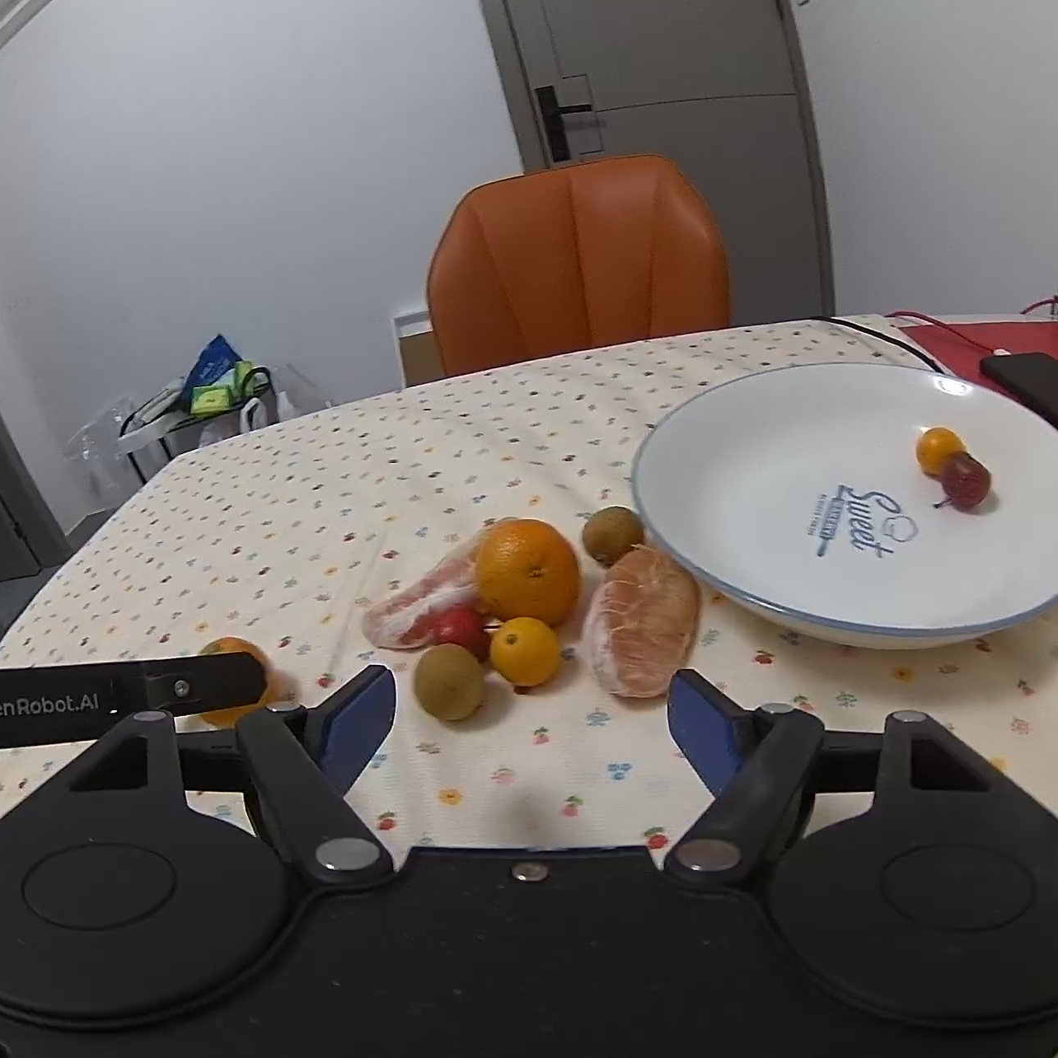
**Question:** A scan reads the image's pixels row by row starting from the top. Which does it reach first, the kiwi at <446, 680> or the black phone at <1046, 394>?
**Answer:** the black phone

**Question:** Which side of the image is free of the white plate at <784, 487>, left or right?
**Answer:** left

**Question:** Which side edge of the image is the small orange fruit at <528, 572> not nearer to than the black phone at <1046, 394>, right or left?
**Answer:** right

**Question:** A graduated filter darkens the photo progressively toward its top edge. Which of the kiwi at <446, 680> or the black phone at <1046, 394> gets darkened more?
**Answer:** the black phone

